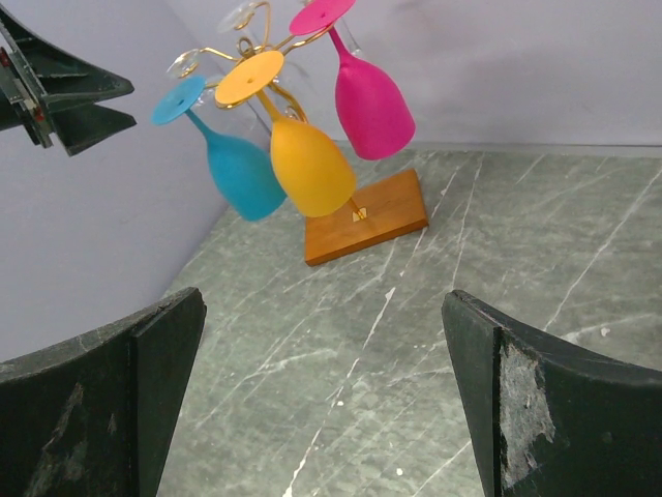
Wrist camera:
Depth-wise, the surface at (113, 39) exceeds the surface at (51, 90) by 367 mm.
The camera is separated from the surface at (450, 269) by 562 mm.
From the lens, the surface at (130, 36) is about 750 mm away.
